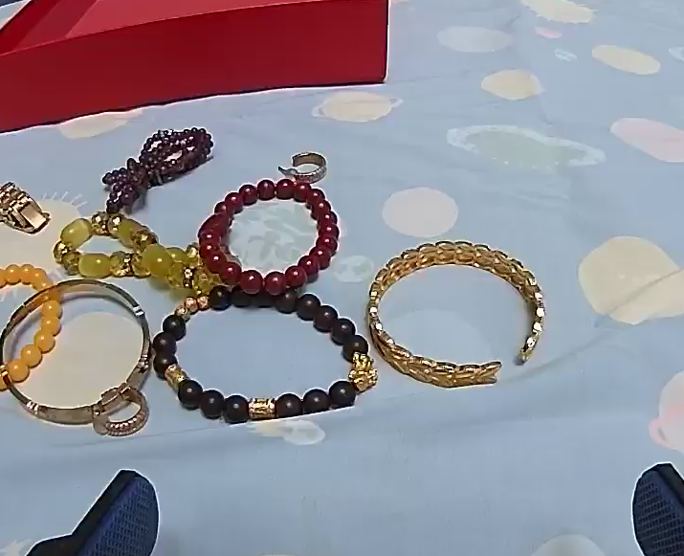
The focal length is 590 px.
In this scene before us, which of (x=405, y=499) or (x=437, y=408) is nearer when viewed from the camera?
(x=405, y=499)

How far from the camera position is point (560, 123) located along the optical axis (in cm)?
27.9

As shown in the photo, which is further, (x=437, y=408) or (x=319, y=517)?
(x=437, y=408)

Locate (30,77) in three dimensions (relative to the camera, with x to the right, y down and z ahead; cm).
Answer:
(-17.5, -11.3, 28.5)

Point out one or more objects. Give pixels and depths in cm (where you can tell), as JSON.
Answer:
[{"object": "gold cuff", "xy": [456, 325], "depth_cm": 19.2}, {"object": "black bead bracelet", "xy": [260, 359]}, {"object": "dark red bead bracelet", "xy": [270, 234]}, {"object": "yellow-green bead bracelet", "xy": [131, 249]}, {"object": "thin gold bangle", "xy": [74, 354]}, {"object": "empty red box", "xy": [193, 43], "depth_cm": 28.6}]

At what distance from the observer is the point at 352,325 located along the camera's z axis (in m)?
0.189

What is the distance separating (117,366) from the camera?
18.7 centimetres

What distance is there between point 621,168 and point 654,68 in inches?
5.67

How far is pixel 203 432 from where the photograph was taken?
0.550 feet

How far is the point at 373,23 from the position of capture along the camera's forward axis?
0.287m

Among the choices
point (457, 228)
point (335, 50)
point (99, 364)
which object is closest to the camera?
point (99, 364)

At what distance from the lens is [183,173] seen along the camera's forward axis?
26.2 cm

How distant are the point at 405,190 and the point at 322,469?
0.127m

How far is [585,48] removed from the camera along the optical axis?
1.157 ft

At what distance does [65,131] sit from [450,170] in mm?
211

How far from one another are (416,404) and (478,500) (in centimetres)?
3.5

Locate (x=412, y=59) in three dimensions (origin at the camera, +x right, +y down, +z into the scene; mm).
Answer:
(40, -130, 335)

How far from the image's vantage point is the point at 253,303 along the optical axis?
0.204m
